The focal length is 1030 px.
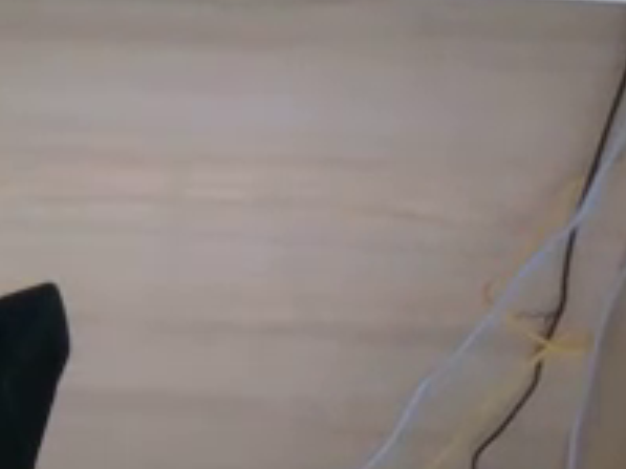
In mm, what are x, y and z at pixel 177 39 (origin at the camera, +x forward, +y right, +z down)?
(859, -101, -147)

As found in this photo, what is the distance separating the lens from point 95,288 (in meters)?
1.025

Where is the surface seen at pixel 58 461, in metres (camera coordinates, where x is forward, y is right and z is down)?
(1.204, -0.283, 0.259)

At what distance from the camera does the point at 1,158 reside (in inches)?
36.82

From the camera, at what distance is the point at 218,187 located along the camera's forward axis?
3.111 feet

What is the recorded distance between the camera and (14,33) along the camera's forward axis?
2.824 ft

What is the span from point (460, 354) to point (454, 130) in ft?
0.858

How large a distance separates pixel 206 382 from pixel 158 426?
0.293 ft

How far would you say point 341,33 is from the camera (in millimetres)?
848

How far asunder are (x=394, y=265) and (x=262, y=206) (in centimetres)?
13.7

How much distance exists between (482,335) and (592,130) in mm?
247

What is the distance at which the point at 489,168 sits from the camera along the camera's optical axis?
3.021 ft

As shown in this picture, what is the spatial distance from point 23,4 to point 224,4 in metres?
0.150

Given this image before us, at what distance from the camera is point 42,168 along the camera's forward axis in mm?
939

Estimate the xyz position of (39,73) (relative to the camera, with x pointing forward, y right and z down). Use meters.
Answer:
(0.882, -0.212, -0.123)

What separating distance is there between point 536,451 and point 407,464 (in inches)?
5.69

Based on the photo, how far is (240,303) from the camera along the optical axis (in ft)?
3.395

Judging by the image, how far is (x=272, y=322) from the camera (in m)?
1.049
